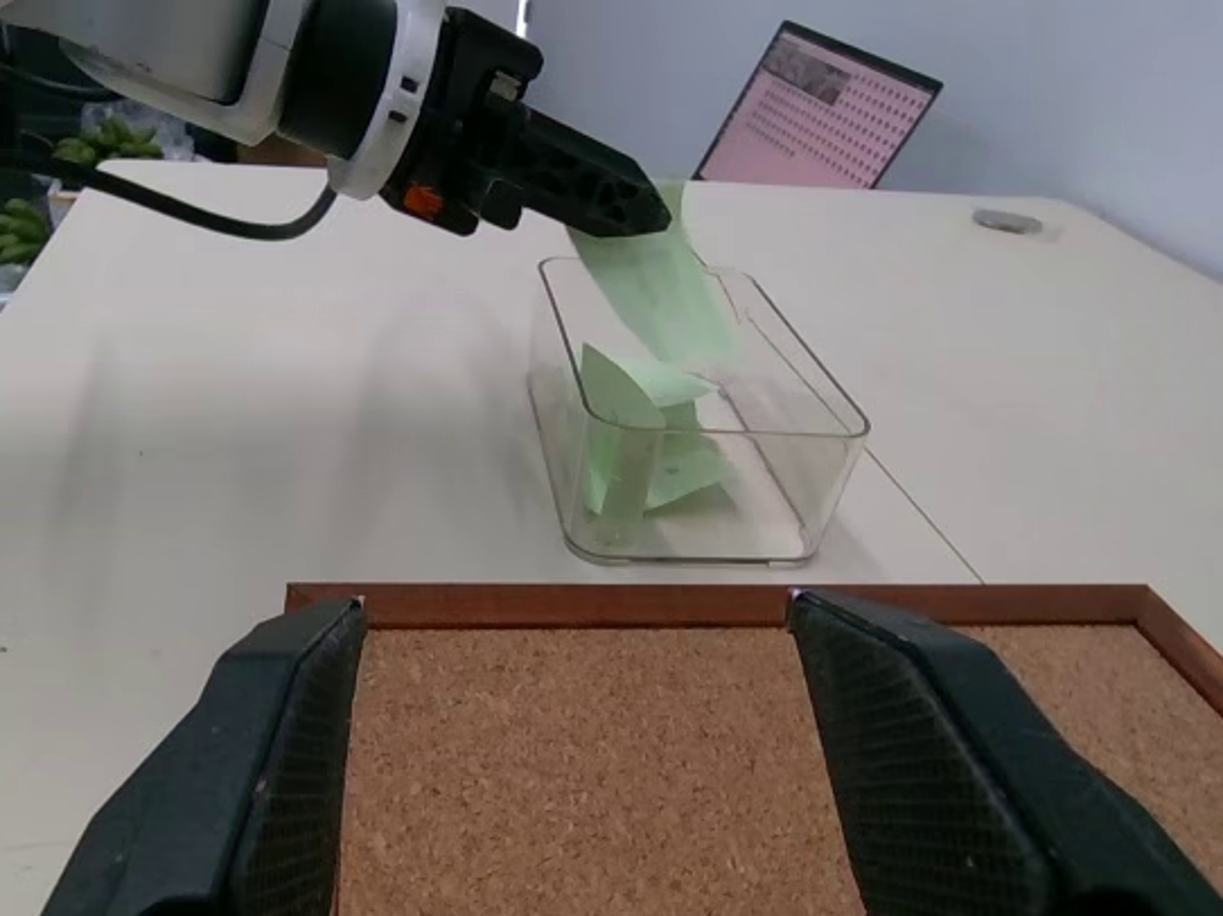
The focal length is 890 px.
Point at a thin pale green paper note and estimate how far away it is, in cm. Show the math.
Pixel: (653, 280)
Opposite edges: (612, 306), (704, 271)
Apparent size = √((704 - 612)² + (306 - 271)²) = 98 px
Physical size ≈ 4.1 cm
Distance from the camera = focal length × physical size / apparent size = 890 × 4.1 / 98 = 37.2 cm
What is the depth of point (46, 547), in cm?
30.5
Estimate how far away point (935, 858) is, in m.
0.070
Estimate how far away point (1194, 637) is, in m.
0.293
